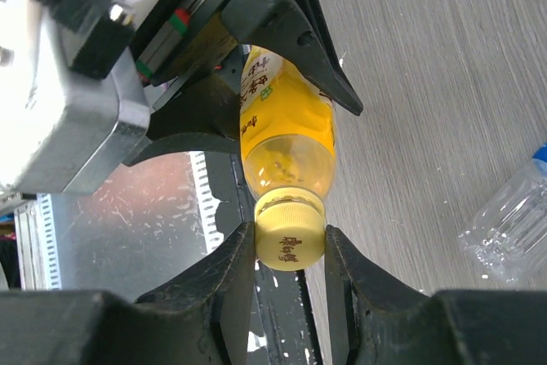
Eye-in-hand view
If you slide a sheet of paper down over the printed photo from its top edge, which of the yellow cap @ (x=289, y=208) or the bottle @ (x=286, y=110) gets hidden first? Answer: the bottle
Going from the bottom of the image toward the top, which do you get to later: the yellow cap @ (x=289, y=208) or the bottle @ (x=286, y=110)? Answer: the bottle
